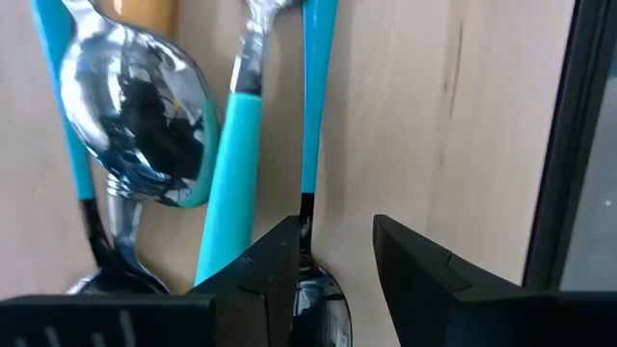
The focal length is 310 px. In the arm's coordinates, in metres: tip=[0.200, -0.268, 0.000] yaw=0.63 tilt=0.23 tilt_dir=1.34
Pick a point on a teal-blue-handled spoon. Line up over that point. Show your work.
Teal-blue-handled spoon: pixel (310, 106)
Spot straight below the gripper: (328, 215)
Error right in the image ≈ -0.009 m
Error up in the image ≈ 0.042 m
Image right, in the arm's axes = (cos(yaw), sin(yaw)) = (cos(0.63), sin(0.63)) = (0.808, 0.589)
Image up, in the arm's axes = (-sin(yaw), cos(yaw)) = (-0.589, 0.808)
Move = error right × image right + error up × image up = -0.009 × (0.808, 0.589) + 0.042 × (-0.589, 0.808) = (-0.032, 0.029) m
Target = tip + move = (0.200, -0.268) + (-0.032, 0.029) = (0.168, -0.239) m
Length of the move = √((-0.032)² + 0.029²) = 0.043 m
Lined up before moving (within 0.02 m)? 0.043 ≥ 0.02, so no
